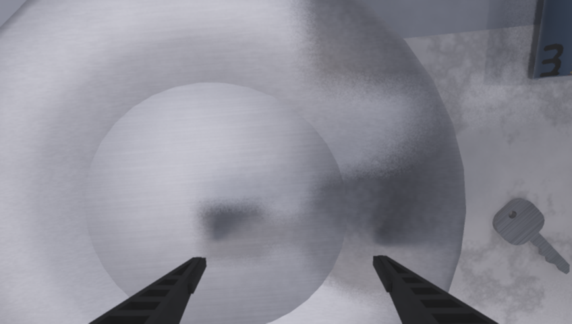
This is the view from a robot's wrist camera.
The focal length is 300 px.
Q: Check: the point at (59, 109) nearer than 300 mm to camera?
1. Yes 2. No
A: 1
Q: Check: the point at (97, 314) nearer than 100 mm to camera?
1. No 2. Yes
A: 1
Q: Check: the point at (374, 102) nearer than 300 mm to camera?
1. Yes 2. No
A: 1
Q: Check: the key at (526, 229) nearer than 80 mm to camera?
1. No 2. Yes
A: 1
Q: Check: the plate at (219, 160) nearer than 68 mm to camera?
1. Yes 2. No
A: 2
